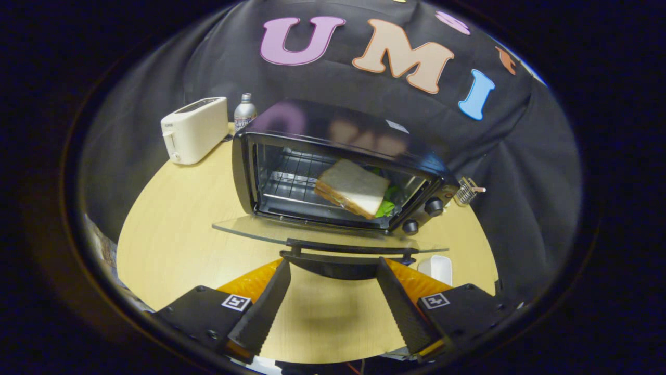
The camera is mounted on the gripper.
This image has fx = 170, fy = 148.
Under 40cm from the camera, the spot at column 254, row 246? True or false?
True
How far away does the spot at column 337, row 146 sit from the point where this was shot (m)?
0.184m
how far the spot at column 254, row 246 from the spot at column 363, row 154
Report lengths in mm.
240mm
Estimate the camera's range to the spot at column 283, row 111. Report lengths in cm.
23.1cm
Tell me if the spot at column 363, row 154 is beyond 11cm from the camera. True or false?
True
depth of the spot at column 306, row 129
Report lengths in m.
0.196m
